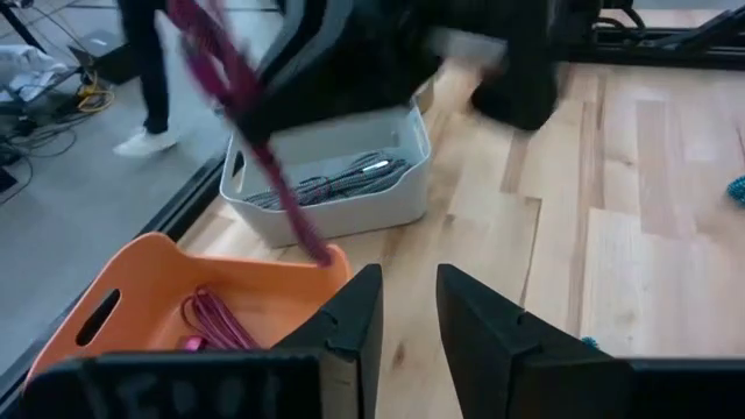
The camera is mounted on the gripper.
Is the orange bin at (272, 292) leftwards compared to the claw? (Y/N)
Y
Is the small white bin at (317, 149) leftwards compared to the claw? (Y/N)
Y
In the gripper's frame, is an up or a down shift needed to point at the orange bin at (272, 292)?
down
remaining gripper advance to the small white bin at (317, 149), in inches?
14.1 in
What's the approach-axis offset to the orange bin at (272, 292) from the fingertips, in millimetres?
199 mm
